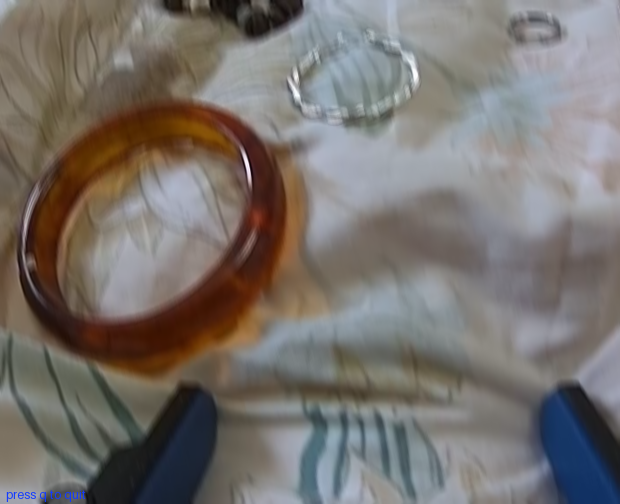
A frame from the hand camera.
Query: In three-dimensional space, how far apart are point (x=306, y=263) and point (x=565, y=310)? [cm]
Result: 6.0 cm.
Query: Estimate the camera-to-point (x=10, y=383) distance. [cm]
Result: 10.4 cm.
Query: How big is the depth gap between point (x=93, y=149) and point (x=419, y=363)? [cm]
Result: 4.2 cm.
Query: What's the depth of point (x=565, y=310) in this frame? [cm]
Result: 11.1 cm.
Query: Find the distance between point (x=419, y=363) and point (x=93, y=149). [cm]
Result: 11.2 cm.
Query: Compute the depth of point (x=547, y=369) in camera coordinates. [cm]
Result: 10.9 cm.
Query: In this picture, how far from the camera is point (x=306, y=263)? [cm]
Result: 12.5 cm.
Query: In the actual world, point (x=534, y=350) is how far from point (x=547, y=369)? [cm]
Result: 0.5 cm.
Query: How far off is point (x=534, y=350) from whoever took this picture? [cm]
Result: 11.1 cm.
